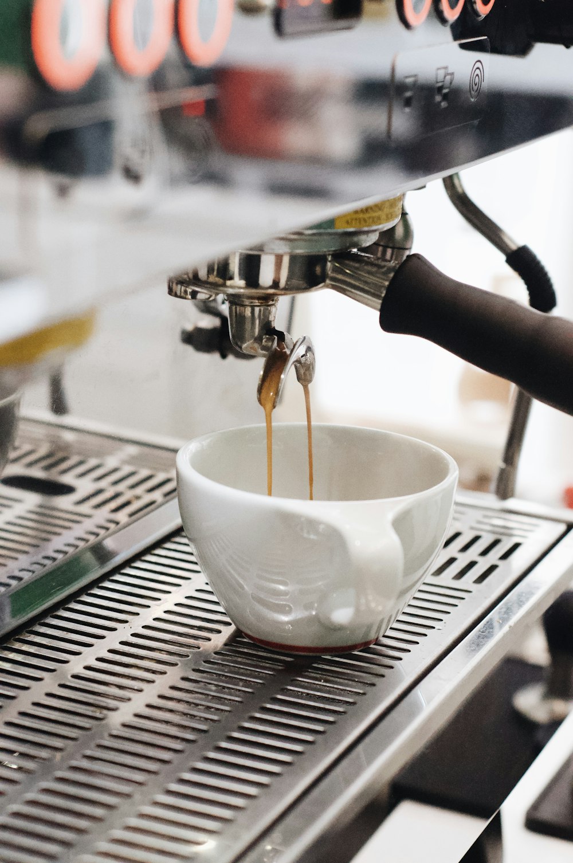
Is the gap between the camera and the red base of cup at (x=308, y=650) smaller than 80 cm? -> yes
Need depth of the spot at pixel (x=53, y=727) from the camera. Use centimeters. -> 49.8 cm
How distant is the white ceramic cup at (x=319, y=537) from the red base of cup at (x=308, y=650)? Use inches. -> 2.2 in
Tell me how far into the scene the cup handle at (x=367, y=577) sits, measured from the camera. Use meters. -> 0.499 m
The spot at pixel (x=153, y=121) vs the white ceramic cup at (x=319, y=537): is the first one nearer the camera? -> yes
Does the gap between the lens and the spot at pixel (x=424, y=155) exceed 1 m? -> no
